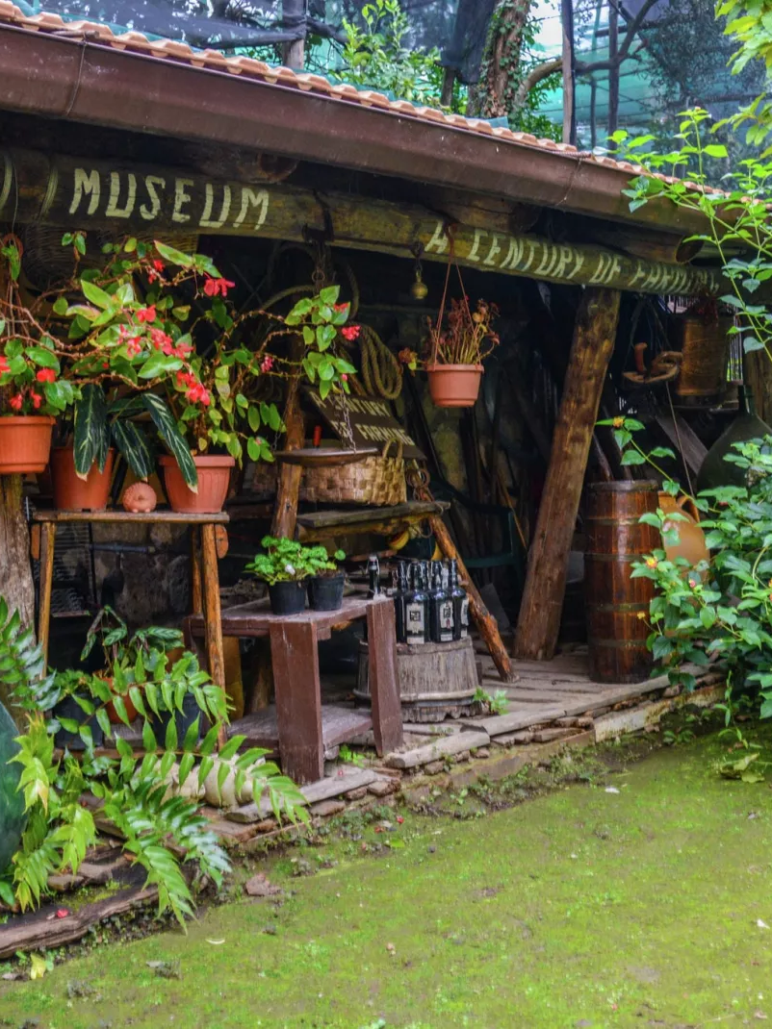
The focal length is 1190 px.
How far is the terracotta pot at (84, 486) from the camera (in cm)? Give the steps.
Opposite edges: (69, 445), (69, 510)
True size ≈ 21.7 cm
Size in pixels = 510 − 445 = 65 px
Depth = focal length × true size / size in pixels = 1190 × 21.7 / 65 = 397.3 cm
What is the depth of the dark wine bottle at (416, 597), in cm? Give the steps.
Opposite edges: (415, 560), (415, 644)
True size ≈ 35.9 cm
Size in pixels = 644 − 560 = 84 px
Depth = focal length × true size / size in pixels = 1190 × 35.9 / 84 = 508.6 cm
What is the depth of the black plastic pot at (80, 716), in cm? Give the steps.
Opposite edges: (71, 696), (71, 750)
True size ≈ 19.4 cm
Size in pixels = 750 − 696 = 54 px
Depth = focal length × true size / size in pixels = 1190 × 19.4 / 54 = 427.5 cm
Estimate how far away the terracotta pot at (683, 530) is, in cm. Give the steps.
Opposite edges: (671, 496), (688, 563)
True size ≈ 35.0 cm
Size in pixels = √((688 − 671)² + (563 − 496)²) = 69 px
Depth = focal length × true size / size in pixels = 1190 × 35.0 / 69 = 603.6 cm
